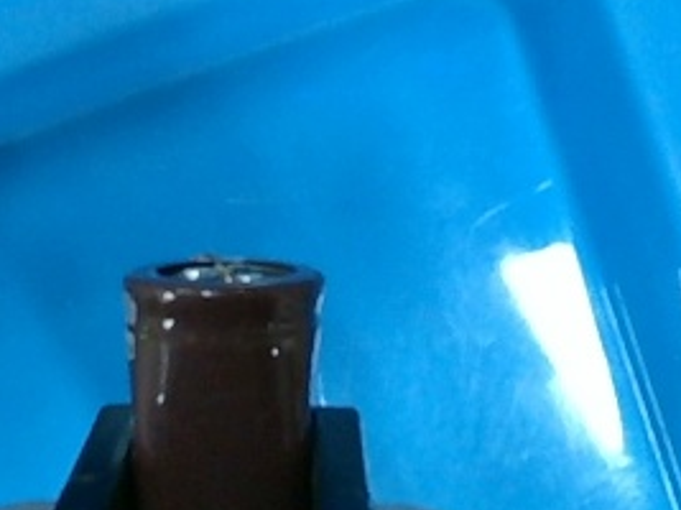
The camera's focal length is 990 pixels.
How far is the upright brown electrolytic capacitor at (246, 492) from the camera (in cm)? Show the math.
Physical size ≈ 2.4 cm
Edge pixels: (136, 492), (309, 492)
Apparent size = 309 - 136 = 173 px
Depth = focal length · physical size / apparent size = 990 · 2.4 / 173 = 13.7 cm
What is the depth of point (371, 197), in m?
0.187
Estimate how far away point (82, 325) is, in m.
0.192
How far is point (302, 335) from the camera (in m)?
0.135
